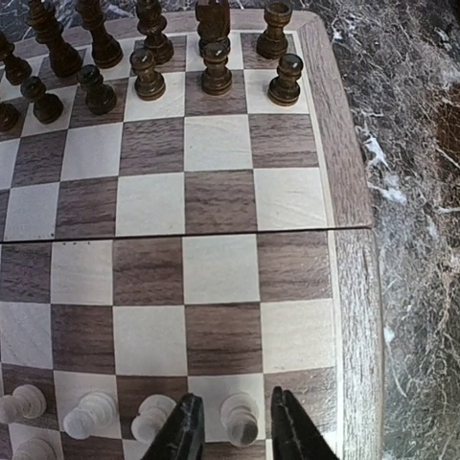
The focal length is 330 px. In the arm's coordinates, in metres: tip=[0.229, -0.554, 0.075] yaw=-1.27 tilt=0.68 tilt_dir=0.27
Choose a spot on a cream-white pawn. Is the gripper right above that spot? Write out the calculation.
Cream-white pawn: pixel (95, 412)
Spot straight below the gripper: (235, 385)
Gap right in the image ≈ -0.055 m
Gap up in the image ≈ -0.011 m
Image right, in the arm's axes = (cos(yaw), sin(yaw)) = (cos(-1.27), sin(-1.27)) = (0.296, -0.955)
Image up, in the arm's axes = (-sin(yaw), cos(yaw)) = (0.955, 0.296)
Move = gap right × image right + gap up × image up = -0.055 × (0.296, -0.955) + (-0.011) × (0.955, 0.296) = (-0.027, 0.049) m
Goal = tip + move = (0.229, -0.554) + (-0.027, 0.049) = (0.202, -0.505) m
Length of the move = √((-0.027)² + 0.049²) = 0.056 m
Lined up (within 0.02 m)? 0.056 ≥ 0.02, so no
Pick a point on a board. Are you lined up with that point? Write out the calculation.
Board: pixel (130, 253)
Spot straight below the gripper: (235, 385)
Gap right in the image ≈ -0.043 m
Gap up in the image ≈ 0.054 m
Image right, in the arm's axes = (cos(yaw), sin(yaw)) = (cos(-1.27), sin(-1.27)) = (0.296, -0.955)
Image up, in the arm's axes = (-sin(yaw), cos(yaw)) = (0.955, 0.296)
Move = gap right × image right + gap up × image up = -0.043 × (0.296, -0.955) + 0.054 × (0.955, 0.296) = (0.039, 0.057) m
Goal = tip + move = (0.229, -0.554) + (0.039, 0.057) = (0.268, -0.497) m
Length of the move = √(0.039² + 0.057²) = 0.069 m
Lined up (within 0.02 m)? 0.069 ≥ 0.02, so no
